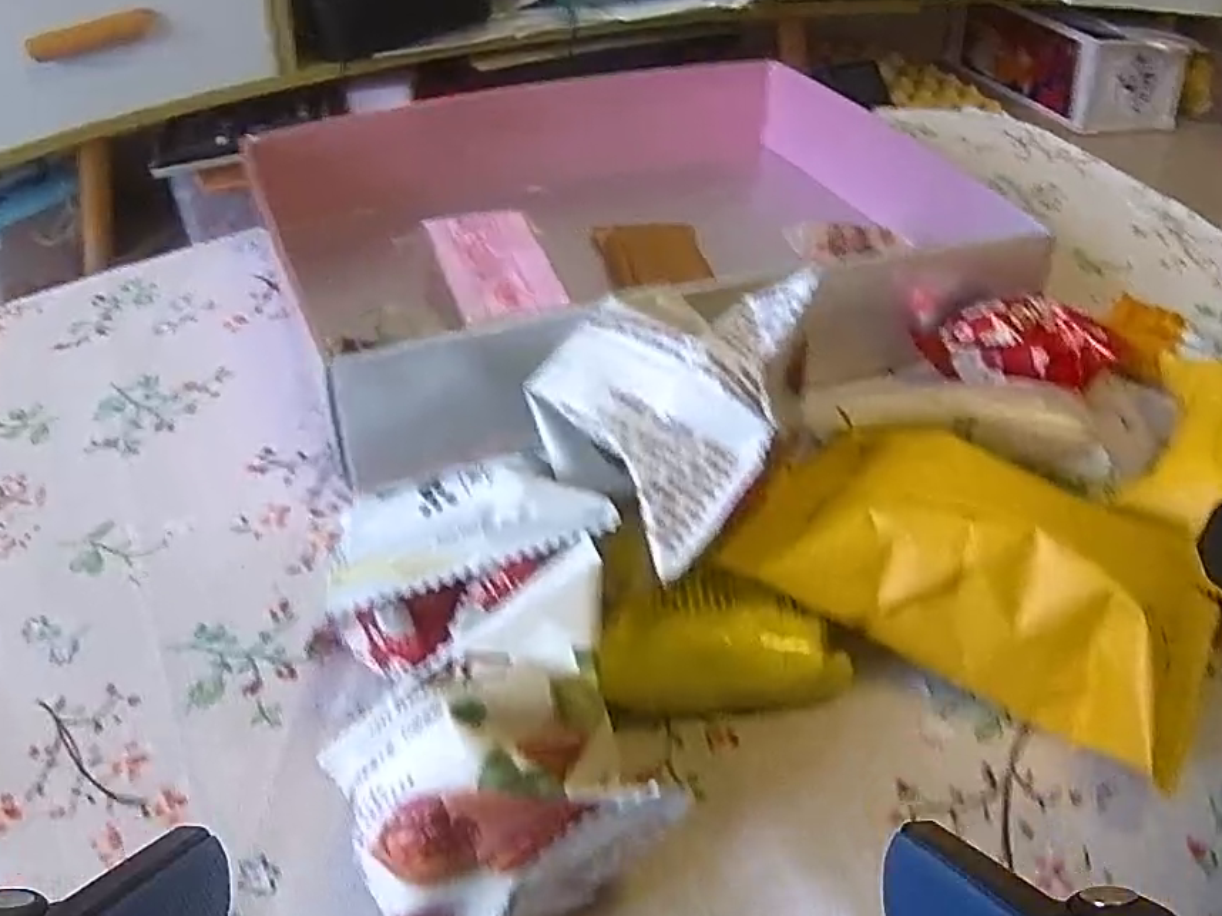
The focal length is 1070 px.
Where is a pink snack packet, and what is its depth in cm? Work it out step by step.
Pixel: (497, 268)
Endpoints: (448, 283), (538, 245)
Apparent span = √((538 − 448)² + (283 − 245)²) = 98 px
Physical span ≈ 3.3 cm
Distance from the camera = focal length × physical span ÷ apparent span = 1070 × 3.3 ÷ 98 = 36.0 cm
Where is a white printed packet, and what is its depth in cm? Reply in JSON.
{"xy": [647, 383], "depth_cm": 22.9}
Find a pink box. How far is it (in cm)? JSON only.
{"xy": [742, 153], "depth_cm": 47.8}
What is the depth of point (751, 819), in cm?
22.6
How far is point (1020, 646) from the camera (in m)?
0.222
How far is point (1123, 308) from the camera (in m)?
0.365
